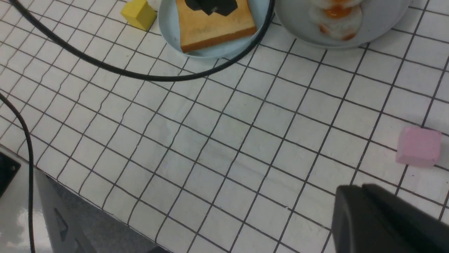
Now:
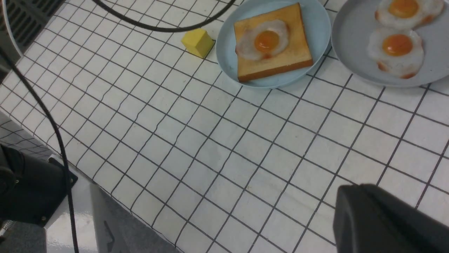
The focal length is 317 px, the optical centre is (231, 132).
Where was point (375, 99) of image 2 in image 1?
[318, 63]
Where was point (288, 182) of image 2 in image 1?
[238, 151]
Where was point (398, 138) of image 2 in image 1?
[340, 99]
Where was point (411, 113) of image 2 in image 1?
[352, 73]
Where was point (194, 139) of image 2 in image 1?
[141, 115]
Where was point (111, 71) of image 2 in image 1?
[49, 51]
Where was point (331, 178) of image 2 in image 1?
[279, 142]
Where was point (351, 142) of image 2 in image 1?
[296, 106]
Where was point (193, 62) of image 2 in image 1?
[136, 35]
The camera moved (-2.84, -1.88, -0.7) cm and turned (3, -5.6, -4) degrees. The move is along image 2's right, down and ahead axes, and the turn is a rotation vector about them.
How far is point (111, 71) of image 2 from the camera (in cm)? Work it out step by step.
In image 1: (49, 51)
Lens distortion: small
Without the rotation = (49, 51) rotated by (-3, 5.6, 4) degrees = (95, 61)
Shift in x = 95 - 111 = -16 px
Pixels from centre = 95 - 231 = -136 px
Depth = (focal length * move right - pixels from centre * move ahead) / shift = (317 * (-2.84) - (-136) * (-0.7)) / (-16) = (-900.28 - 95.2) / (-16) = -995.48 / (-16) = 62.2 cm
